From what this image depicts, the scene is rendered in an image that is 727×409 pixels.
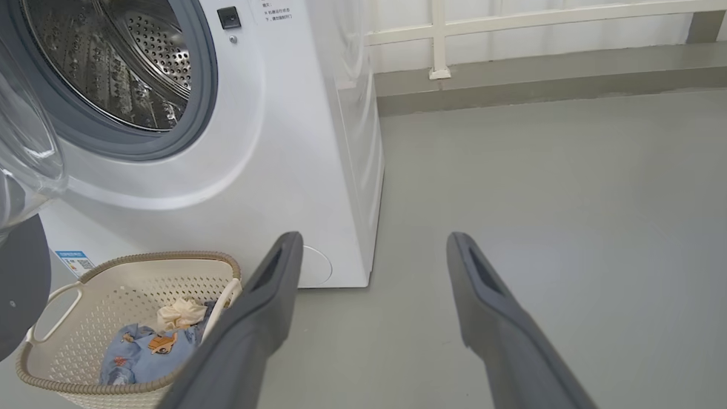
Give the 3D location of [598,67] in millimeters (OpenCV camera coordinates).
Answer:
(708, -413, 1091)

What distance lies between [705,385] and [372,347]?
416 mm

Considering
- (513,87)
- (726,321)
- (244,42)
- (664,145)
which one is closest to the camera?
(244,42)

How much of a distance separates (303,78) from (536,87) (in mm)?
940

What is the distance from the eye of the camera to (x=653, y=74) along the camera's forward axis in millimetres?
1023

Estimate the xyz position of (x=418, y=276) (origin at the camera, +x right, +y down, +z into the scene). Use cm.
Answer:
(9.3, 12.3, 65.0)

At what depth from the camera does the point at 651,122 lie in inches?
36.57

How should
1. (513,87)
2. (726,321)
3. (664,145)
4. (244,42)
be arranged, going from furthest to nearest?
(513,87)
(664,145)
(726,321)
(244,42)

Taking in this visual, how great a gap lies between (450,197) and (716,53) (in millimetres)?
1002

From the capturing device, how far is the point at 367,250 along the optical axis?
1.997 feet

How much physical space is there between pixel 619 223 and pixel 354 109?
527 mm

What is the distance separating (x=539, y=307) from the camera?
565 mm

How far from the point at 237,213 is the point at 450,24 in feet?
2.972

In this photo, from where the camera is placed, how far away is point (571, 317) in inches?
21.42

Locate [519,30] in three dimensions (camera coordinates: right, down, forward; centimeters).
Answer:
(51.5, -57.8, 120.0)

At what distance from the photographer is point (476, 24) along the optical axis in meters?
1.094

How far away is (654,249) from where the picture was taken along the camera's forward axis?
2.021 feet

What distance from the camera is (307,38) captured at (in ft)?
1.205

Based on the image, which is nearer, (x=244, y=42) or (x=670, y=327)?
(x=244, y=42)

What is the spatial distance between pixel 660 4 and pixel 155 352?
1454mm

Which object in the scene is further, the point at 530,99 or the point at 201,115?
the point at 530,99

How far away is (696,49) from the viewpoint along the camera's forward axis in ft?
3.598

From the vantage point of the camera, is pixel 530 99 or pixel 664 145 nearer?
pixel 664 145
